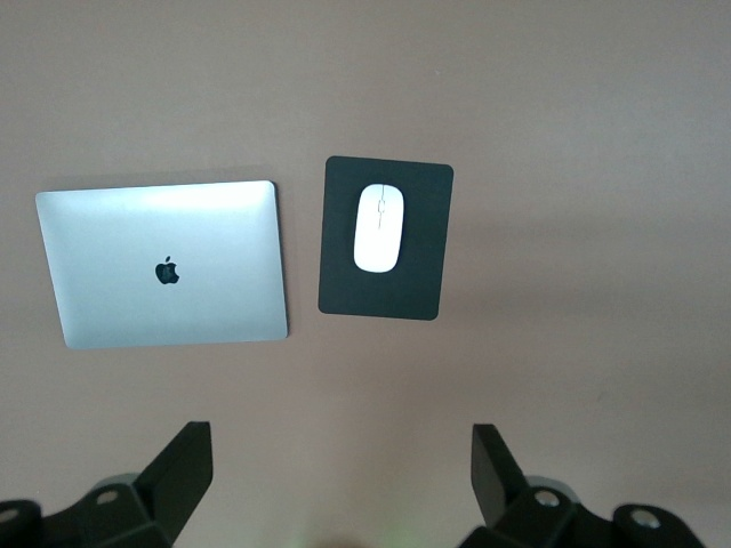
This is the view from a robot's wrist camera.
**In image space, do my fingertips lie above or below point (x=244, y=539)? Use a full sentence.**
The fingertips appear above point (x=244, y=539) in the 2D image.

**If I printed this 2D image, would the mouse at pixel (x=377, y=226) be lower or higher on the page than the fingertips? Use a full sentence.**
The mouse at pixel (x=377, y=226) is higher in the 2D image.

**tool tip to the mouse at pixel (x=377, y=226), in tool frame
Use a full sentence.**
Expressed in the hand's own frame, the displacement to the mouse at pixel (x=377, y=226) is 0.020 m right, 0.093 m up and 0.405 m forward.

